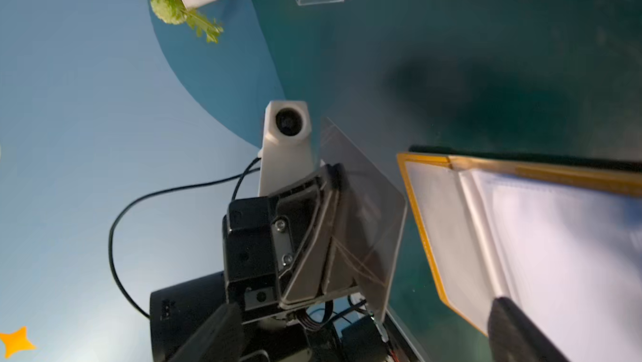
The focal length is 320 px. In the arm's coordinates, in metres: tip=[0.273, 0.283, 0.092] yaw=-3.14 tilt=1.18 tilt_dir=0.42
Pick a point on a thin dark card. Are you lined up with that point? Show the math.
Thin dark card: pixel (369, 229)
Going straight down, the gripper lands at: (531, 218)
Offset right in the picture ≈ -0.033 m
Offset up in the picture ≈ -0.028 m
Picture right, in the arm's axes = (cos(yaw), sin(yaw)) = (cos(-3.14), sin(-3.14)) = (-1.000, -0.002)
Picture up, in the arm's axes = (-sin(yaw), cos(yaw)) = (0.002, -1.000)
Move = offset right × picture right + offset up × picture up = -0.033 × (-1.000, -0.002) + (-0.028) × (0.002, -1.000) = (0.033, 0.028) m
Goal = tip + move = (0.273, 0.283) + (0.033, 0.028) = (0.306, 0.311) m
Distance to move = √(0.033² + 0.028²) = 0.043 m
Lined up (within 0.02 m)? 0.043 ≥ 0.02, so no
